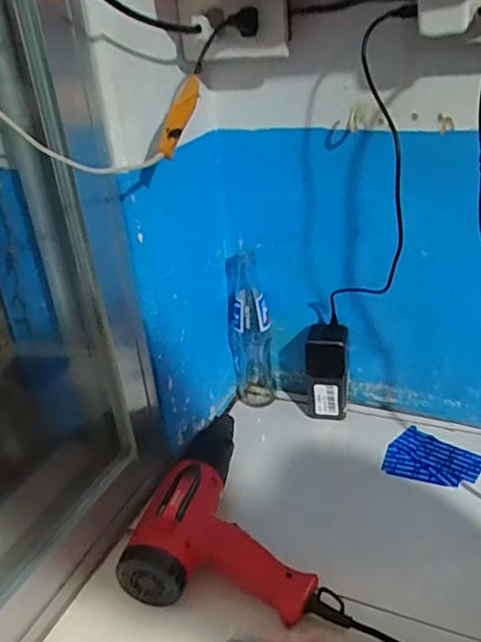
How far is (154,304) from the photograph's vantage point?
0.690 metres

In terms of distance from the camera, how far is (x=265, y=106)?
70.8 centimetres

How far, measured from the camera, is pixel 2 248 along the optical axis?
0.734 meters

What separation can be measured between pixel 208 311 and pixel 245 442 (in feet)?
0.597

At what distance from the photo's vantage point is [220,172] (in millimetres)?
761

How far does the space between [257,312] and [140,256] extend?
21.7cm

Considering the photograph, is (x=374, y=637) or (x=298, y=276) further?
(x=298, y=276)

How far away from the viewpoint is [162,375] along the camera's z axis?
2.413 ft

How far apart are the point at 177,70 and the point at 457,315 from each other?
43.9 cm

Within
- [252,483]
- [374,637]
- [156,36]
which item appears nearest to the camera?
[374,637]

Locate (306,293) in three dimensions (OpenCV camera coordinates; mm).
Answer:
(90, -37, 813)

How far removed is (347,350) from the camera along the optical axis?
0.832 metres

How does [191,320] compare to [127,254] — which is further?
[191,320]

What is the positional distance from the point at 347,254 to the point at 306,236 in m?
0.057

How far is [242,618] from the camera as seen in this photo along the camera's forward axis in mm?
577

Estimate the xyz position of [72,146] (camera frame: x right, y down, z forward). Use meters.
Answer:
(-0.155, -0.162, 0.559)

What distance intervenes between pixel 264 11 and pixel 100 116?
0.200 metres

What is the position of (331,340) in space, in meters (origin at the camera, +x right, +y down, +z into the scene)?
(0.117, 0.025, 0.775)

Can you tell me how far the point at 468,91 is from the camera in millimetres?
584

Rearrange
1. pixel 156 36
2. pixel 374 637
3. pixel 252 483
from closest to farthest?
pixel 374 637, pixel 156 36, pixel 252 483

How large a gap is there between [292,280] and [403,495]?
0.306 meters

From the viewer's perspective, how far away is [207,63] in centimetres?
66.0

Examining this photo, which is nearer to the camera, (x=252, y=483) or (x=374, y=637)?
(x=374, y=637)
